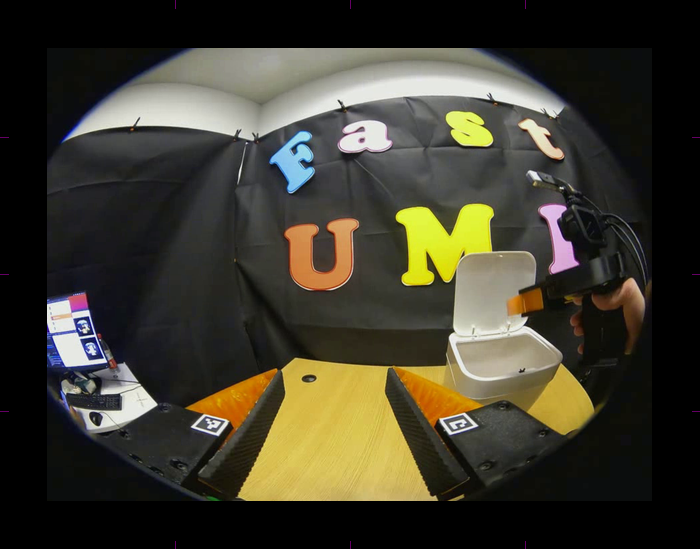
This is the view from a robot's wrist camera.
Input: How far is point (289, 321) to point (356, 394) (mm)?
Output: 462 millimeters
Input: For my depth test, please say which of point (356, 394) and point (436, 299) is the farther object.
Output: point (436, 299)
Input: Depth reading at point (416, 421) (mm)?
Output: 74 millimeters
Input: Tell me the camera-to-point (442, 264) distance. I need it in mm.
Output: 699 millimeters
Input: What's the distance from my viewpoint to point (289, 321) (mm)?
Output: 855 millimeters
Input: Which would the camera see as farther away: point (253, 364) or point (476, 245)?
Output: point (253, 364)
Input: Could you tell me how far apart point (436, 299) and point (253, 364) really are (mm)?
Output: 852 millimeters
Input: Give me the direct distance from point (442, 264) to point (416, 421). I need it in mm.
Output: 701 millimeters
